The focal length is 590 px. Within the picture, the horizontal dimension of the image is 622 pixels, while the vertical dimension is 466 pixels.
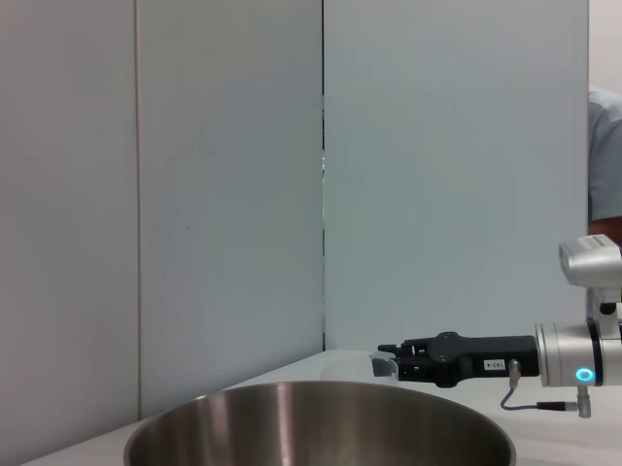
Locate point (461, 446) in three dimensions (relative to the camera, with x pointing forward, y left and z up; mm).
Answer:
(381, -100, -135)

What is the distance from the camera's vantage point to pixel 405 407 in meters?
0.424

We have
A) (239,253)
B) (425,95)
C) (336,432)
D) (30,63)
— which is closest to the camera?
(336,432)

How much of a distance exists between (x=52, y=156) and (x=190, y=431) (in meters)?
0.312

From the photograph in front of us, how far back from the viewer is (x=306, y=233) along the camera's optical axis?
93.7 centimetres

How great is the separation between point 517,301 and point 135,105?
0.568 meters

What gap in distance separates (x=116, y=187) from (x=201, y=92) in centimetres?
18.1

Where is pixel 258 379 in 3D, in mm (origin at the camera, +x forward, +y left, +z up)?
(804, 63, -195)

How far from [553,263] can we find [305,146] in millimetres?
401

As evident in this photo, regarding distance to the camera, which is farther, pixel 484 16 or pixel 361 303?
pixel 361 303

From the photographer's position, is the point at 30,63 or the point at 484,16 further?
the point at 484,16

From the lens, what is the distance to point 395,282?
0.925 metres

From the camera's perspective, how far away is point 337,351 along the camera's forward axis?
957 mm

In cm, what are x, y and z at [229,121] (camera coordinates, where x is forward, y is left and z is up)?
(78.0, 9.8, 15.0)

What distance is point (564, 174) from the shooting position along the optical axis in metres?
0.799

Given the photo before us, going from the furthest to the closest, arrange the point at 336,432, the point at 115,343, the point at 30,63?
the point at 115,343 → the point at 30,63 → the point at 336,432

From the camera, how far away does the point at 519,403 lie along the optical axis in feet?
2.269

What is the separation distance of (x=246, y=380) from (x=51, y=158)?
1.303ft

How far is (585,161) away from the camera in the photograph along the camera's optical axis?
0.787 m

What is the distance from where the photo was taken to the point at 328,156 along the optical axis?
0.975 m

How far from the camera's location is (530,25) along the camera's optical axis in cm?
81.2

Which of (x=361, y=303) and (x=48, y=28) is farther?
(x=361, y=303)

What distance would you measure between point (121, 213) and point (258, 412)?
29.9 cm
